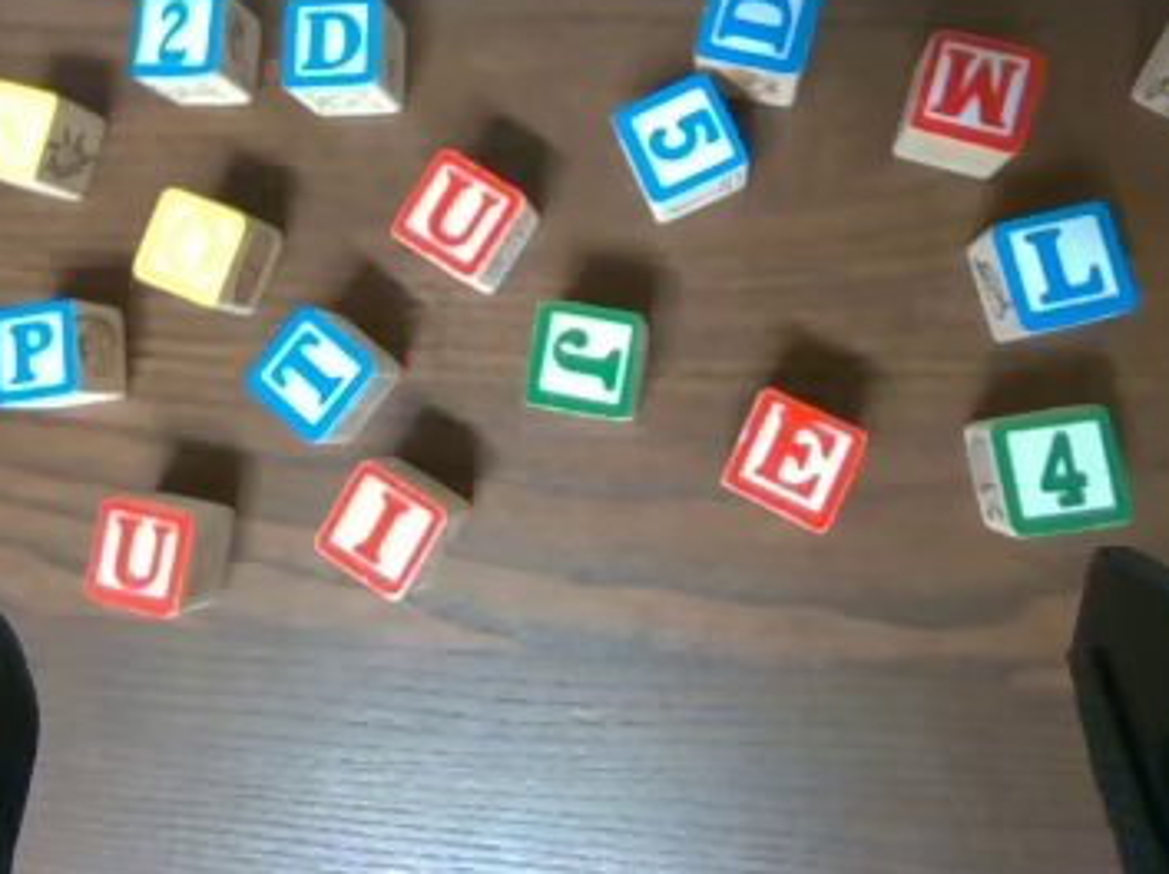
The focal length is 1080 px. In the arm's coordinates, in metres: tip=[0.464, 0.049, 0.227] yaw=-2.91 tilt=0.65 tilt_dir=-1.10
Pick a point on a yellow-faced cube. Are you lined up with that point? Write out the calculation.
Yellow-faced cube: at (31, 140)
Going straight down, the gripper lands at: (652, 549)
Offset right in the picture ≈ -0.195 m
Offset up in the picture ≈ 0.125 m
Picture right, in the arm's axes = (cos(yaw), sin(yaw)) = (cos(-2.91), sin(-2.91)) = (-0.973, -0.230)
Picture up, in the arm's axes = (-sin(yaw), cos(yaw)) = (0.230, -0.973)
Move = offset right × picture right + offset up × picture up = -0.195 × (-0.973, -0.230) + 0.125 × (0.230, -0.973) = (0.218, -0.077) m
Target = tip + move = (0.464, 0.049) + (0.218, -0.077) = (0.682, -0.028) m
Length of the move = √(0.218² + (-0.077)²) = 0.231 m
Lined up (within 0.02 m)? 0.231 ≥ 0.02, so no
